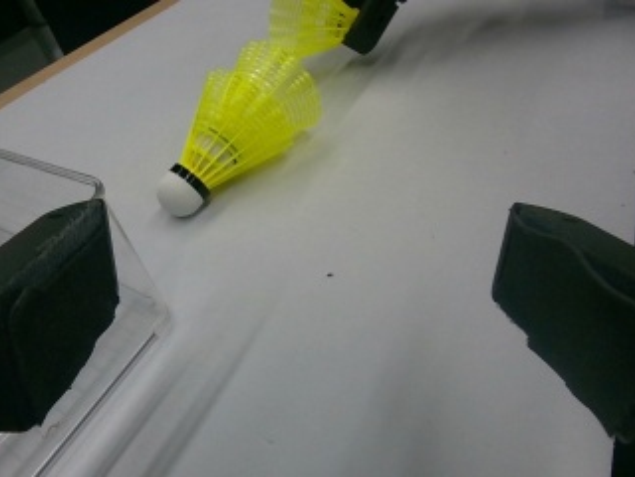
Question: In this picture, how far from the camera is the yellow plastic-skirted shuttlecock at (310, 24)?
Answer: 11.9 in

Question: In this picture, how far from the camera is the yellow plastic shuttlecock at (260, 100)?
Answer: 9.7 in

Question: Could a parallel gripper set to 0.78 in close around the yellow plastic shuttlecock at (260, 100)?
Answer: Nope

